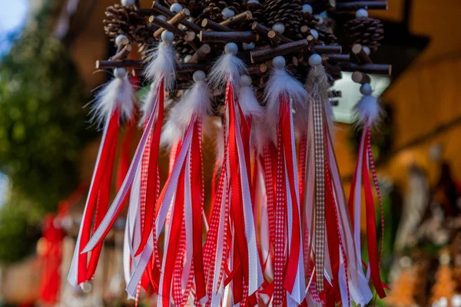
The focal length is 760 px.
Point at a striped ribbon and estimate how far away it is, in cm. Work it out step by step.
Position in the image: (320, 195)
Endpoints: (318, 100), (320, 292)
Size in pixels = sqrt((320 - 318)^2 + (292 - 100)^2) = 192 px
Actual size ≈ 22.6 cm
Depth = focal length * actual size / size in pixels = 760 * 22.6 / 192 = 89.5 cm
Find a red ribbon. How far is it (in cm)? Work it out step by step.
Position in the image: (294, 196)
Endpoints: (286, 97), (291, 290)
Size in pixels = sqrt((291 - 286)^2 + (290 - 97)^2) = 193 px
Actual size ≈ 21.9 cm
Depth = focal length * actual size / size in pixels = 760 * 21.9 / 193 = 86.2 cm
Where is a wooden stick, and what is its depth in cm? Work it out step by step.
Position in the image: (138, 65)
Endpoints: (96, 64), (207, 67)
Size in pixels = sqrt((207 - 96)^2 + (67 - 64)^2) = 111 px
Actual size ≈ 13.4 cm
Depth = focal length * actual size / size in pixels = 760 * 13.4 / 111 = 91.7 cm
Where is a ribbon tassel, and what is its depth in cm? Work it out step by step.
Position in the image: (103, 170)
Endpoints: (78, 283), (121, 68)
Size in pixels = sqrt((121 - 78)^2 + (283 - 68)^2) = 219 px
Actual size ≈ 28.0 cm
Depth = focal length * actual size / size in pixels = 760 * 28.0 / 219 = 97.2 cm
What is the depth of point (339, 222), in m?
0.919
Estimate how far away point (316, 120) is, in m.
0.895
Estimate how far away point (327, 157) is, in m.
0.927
